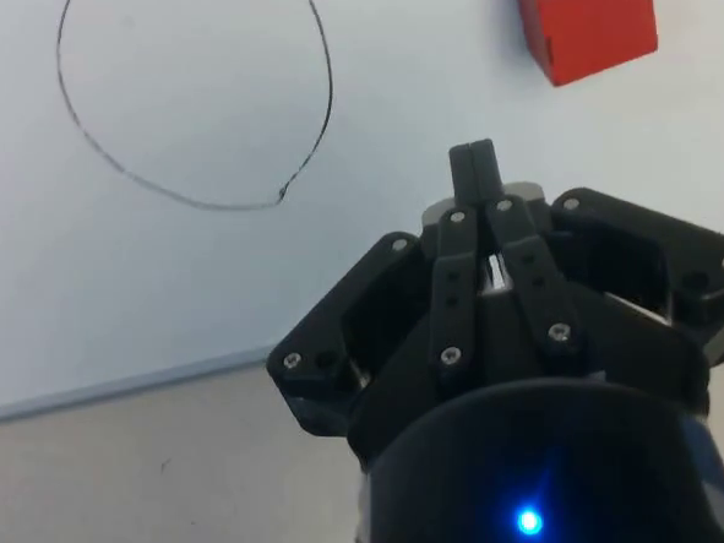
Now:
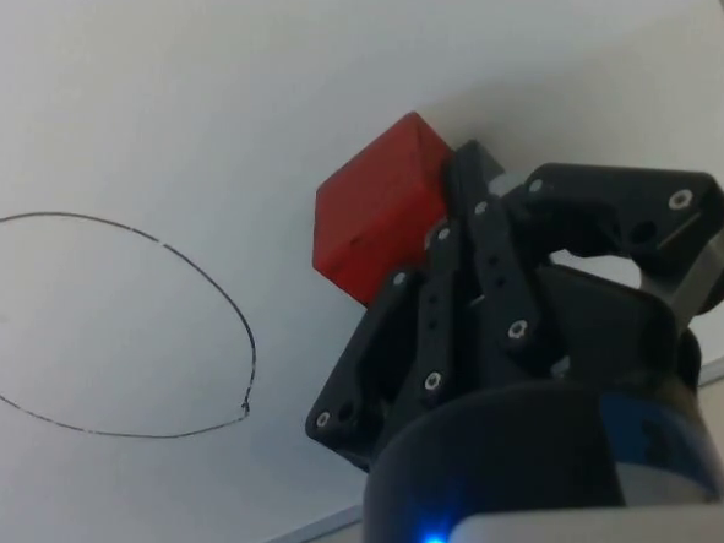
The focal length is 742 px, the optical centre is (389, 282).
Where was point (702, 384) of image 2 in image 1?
hidden
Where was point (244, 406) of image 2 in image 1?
[281, 192]
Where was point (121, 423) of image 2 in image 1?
[162, 174]
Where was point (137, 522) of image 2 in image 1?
[106, 295]
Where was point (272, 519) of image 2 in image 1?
[232, 328]
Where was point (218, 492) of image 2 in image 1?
[202, 281]
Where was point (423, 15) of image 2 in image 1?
out of view
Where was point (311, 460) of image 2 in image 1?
[302, 270]
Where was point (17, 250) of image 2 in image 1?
out of view
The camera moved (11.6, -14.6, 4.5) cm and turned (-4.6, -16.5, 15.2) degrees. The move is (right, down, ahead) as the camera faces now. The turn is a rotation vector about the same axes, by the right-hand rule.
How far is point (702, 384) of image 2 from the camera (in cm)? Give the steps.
In image 1: hidden, so can't triangulate
Depth by eye ≈ 38.4 cm
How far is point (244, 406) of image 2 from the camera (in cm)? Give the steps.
In image 1: (281, 192)
Lens distortion: small
With the camera's turn undone = (281, 192) rotated by (4.6, 16.5, -15.2) degrees = (466, 135)
Disparity in y = 135 - 406 = -271 px
Pixels from centre = 135 - 282 = -147 px
Depth = (focal length * move down - pixels from centre * move ahead) / disparity = (742 * (-14.6) - (-147) * 4.5) / (-271) = (-10833.2 - (-661.5)) / (-271) = -10171.7 / (-271) = 37.5 cm
